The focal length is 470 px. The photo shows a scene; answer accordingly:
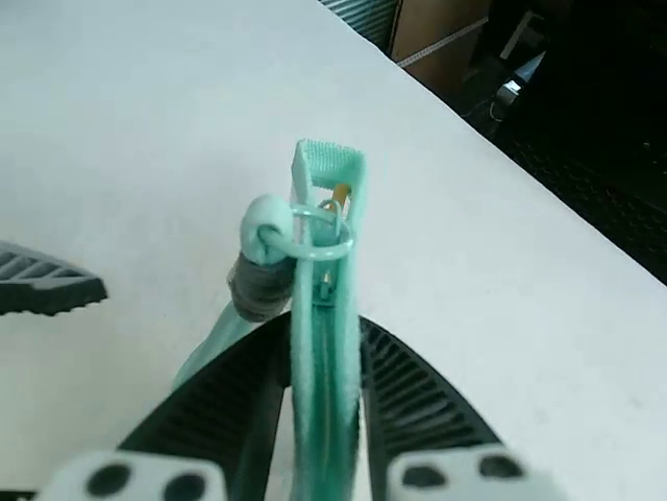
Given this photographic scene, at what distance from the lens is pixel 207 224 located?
1.132ft

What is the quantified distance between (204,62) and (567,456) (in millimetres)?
427

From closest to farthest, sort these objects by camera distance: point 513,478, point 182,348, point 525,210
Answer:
point 513,478, point 182,348, point 525,210

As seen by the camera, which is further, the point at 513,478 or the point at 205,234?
the point at 205,234

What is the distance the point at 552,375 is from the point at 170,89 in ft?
1.25

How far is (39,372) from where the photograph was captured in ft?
0.93

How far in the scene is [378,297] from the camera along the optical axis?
352 millimetres

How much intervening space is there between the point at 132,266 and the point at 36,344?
7.2 cm

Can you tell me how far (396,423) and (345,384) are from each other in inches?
0.90

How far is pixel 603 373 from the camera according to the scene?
370 mm

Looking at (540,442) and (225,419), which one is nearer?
(225,419)

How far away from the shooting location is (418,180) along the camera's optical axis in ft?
1.36

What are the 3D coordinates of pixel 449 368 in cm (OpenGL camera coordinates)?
(7.7, -8.5, -34.0)

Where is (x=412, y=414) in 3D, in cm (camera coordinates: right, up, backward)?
(1.4, -3.3, -9.4)

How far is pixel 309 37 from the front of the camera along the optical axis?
0.46 m

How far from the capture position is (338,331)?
118 mm

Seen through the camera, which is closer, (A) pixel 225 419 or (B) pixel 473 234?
(A) pixel 225 419

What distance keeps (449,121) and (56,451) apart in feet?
1.32

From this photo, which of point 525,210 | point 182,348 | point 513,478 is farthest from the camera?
point 525,210

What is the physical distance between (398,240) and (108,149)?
0.23 meters

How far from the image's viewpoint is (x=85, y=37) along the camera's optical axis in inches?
15.65

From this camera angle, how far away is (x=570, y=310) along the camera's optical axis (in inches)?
15.33

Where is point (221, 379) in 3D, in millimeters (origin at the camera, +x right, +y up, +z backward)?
(-27, -28, -103)
